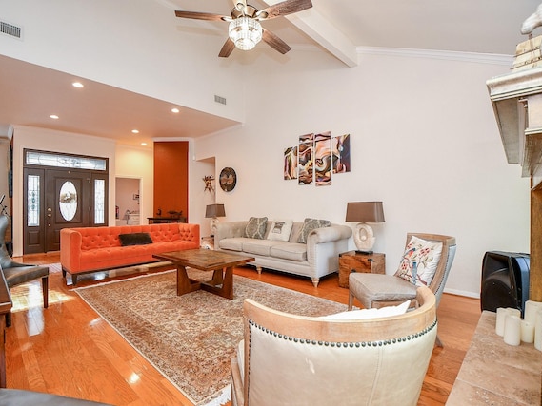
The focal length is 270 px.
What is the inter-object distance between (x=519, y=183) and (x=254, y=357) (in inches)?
146

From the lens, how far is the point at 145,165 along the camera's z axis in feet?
29.0

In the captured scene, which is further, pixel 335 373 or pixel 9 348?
pixel 9 348

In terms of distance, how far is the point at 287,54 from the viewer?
203 inches

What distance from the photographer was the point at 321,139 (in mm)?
4823

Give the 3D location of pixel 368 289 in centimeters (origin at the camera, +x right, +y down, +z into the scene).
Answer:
(77, 69, 221)

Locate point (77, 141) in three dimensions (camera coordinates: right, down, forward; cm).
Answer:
(-495, -158, 690)

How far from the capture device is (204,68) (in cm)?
548

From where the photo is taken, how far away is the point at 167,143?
7.52 meters

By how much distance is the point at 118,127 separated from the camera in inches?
255

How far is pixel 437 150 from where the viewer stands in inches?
143

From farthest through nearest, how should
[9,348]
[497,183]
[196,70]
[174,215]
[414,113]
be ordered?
[174,215] > [196,70] > [414,113] > [497,183] > [9,348]

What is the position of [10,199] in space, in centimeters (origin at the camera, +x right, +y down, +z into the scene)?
(-702, -10, 721)

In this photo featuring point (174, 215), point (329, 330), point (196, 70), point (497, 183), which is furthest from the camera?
point (174, 215)

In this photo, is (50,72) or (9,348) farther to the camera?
(50,72)

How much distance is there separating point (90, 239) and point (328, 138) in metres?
4.20

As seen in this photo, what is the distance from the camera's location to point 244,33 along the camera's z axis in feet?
8.71

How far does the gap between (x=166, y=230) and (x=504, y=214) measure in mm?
5039

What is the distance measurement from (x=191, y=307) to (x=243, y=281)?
1.14m

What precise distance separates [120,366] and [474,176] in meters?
4.09

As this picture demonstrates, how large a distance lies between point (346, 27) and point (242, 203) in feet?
12.8

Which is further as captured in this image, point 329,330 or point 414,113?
point 414,113

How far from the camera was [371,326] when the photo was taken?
26.8 inches
